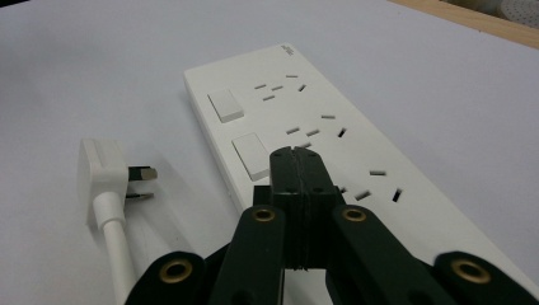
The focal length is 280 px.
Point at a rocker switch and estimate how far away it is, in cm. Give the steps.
Position in the image: (252, 155)
Endpoints: (241, 162), (265, 149)
Size in pixels = √((265 − 241)² + (162 − 149)²) = 27 px
True size ≈ 1.4 cm
Depth = focal length × true size ÷ size in pixels = 280 × 1.4 ÷ 27 = 14.5 cm
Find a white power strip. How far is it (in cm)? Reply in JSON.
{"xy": [318, 120], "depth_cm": 15.7}
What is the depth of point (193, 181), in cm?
16.2
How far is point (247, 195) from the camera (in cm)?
12.5
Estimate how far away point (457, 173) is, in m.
0.161
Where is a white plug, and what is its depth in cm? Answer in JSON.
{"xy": [102, 168], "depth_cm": 12.4}
